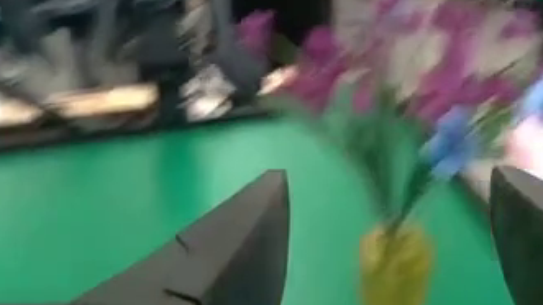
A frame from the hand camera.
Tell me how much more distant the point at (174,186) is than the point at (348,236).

11.0 centimetres

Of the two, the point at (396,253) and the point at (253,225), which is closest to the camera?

The point at (253,225)

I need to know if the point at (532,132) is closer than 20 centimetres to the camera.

No

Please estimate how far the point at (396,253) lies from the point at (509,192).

41.6 centimetres

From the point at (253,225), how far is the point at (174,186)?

70.1 centimetres

